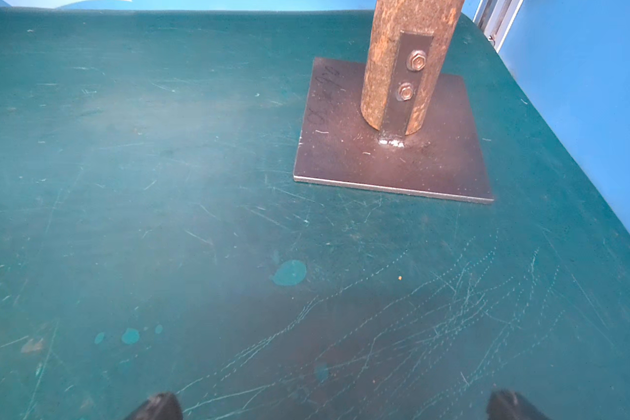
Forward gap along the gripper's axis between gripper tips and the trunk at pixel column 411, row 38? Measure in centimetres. 16.1 cm in the pointing direction.
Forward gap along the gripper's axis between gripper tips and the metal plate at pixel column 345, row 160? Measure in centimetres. 18.4 cm in the pointing direction.
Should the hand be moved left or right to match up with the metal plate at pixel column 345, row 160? For the metal plate at pixel column 345, row 160, it's right.
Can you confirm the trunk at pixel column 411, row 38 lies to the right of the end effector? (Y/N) Y
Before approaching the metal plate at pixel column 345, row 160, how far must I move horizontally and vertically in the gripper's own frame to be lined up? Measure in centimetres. Move the gripper 1.3 cm to the right and 2.0 cm up.
